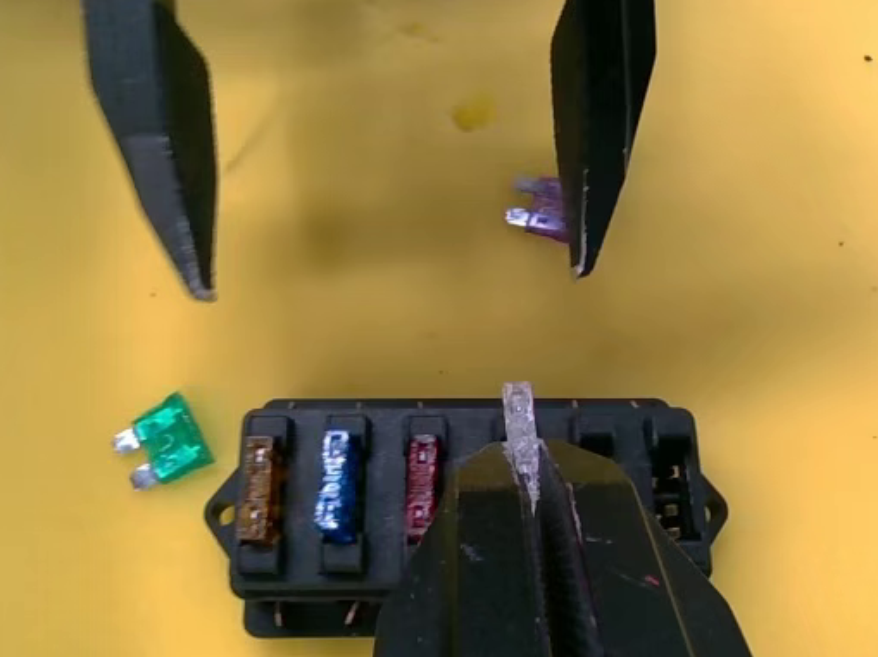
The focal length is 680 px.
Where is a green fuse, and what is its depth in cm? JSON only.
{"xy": [168, 433], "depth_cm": 14.7}
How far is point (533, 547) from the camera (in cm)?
6.9
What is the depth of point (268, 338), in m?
0.16
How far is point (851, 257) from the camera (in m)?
0.17
